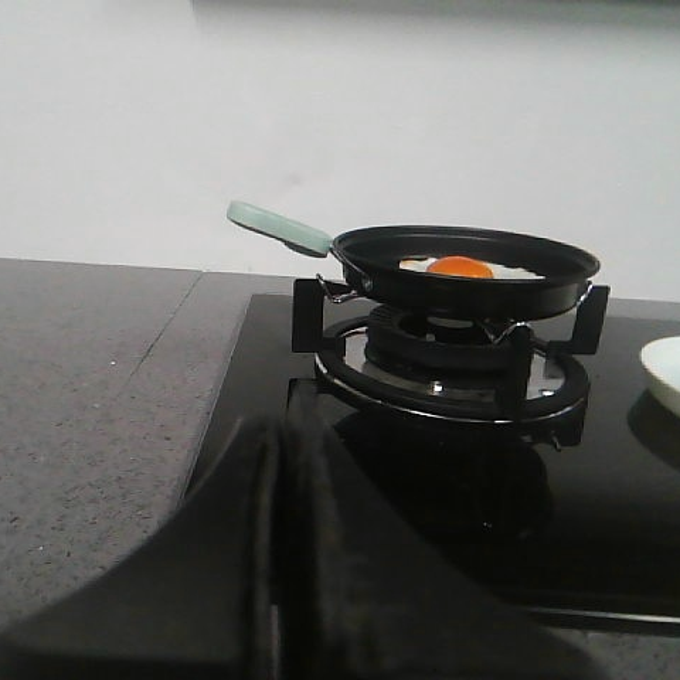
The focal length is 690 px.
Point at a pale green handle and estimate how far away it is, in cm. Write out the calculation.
Position in the image: (278, 228)
Edges: (229, 208), (331, 250)
Span in pixels = √((331 − 229)² + (250 − 208)²) = 110 px
Actual span ≈ 6.4 cm
Depth = focal length × actual span / span in pixels = 690 × 6.4 / 110 = 40.1 cm
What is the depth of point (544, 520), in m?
0.31
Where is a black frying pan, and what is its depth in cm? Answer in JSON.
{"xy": [462, 295], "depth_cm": 37.6}
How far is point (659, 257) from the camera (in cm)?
73.0
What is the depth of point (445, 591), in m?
0.07
